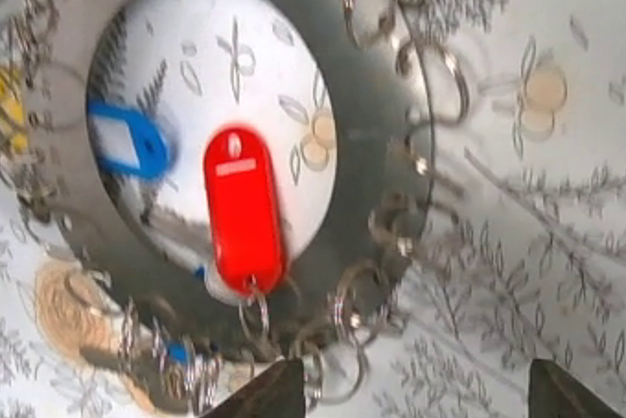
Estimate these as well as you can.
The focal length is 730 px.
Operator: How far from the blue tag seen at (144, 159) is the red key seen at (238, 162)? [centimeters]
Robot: 3.6 centimeters
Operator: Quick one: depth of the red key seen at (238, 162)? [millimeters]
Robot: 206 millimeters
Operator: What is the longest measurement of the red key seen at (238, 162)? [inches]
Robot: 1.9 inches
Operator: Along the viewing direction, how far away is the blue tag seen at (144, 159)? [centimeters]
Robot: 22.0 centimeters
